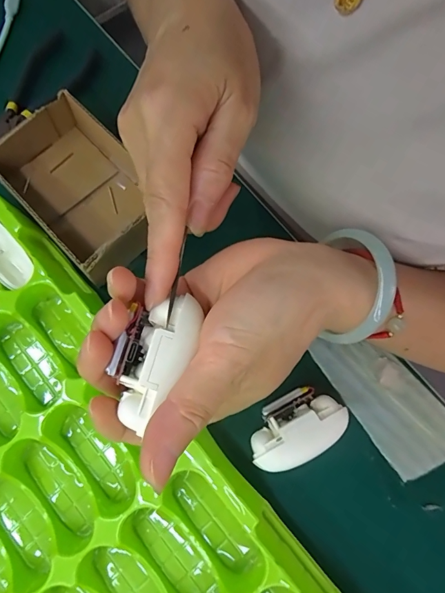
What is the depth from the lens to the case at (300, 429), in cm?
24.6
